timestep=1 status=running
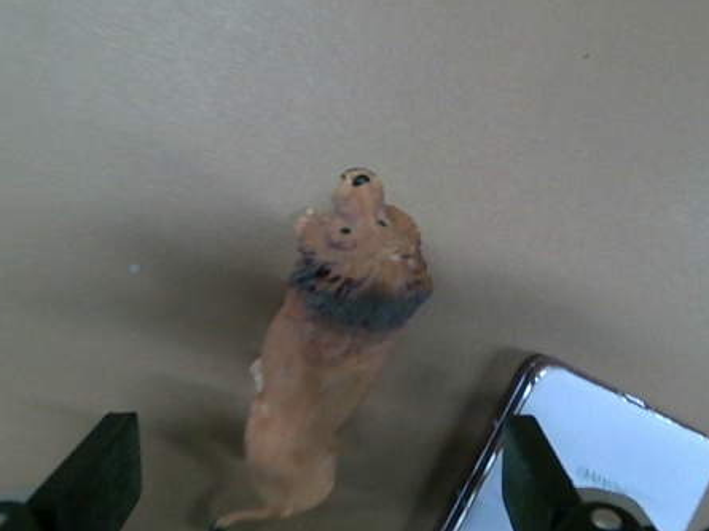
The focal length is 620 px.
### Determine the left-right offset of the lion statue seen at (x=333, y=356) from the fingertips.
0.3 cm right

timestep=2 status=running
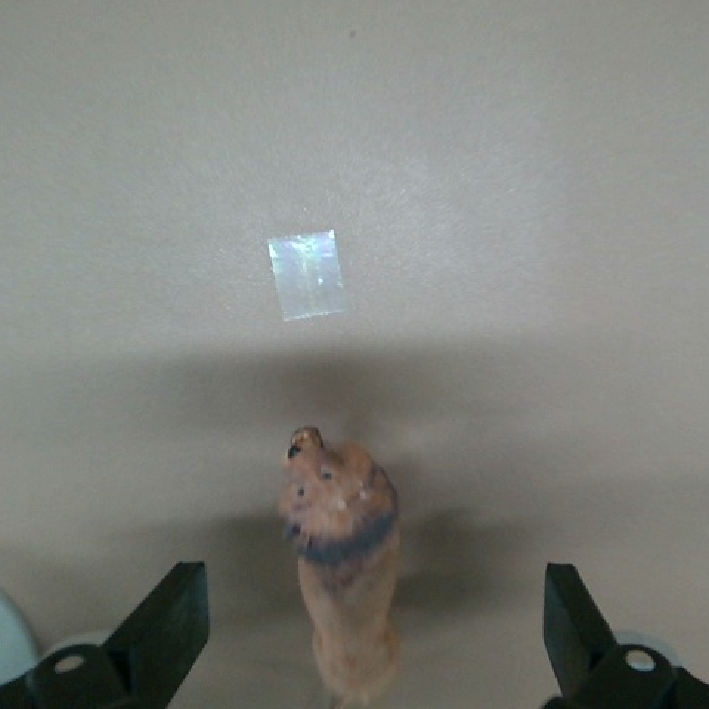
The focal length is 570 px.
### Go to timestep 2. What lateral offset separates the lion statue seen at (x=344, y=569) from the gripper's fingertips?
0.8 cm left

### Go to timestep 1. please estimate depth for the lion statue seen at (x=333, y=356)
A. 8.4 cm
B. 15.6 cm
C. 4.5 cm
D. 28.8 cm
B

